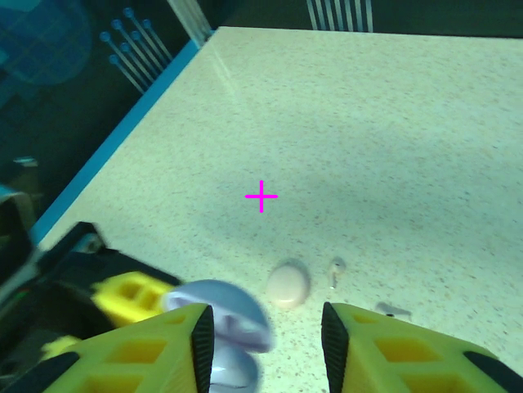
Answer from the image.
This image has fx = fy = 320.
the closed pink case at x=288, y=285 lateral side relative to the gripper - right
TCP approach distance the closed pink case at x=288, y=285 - 8 inches
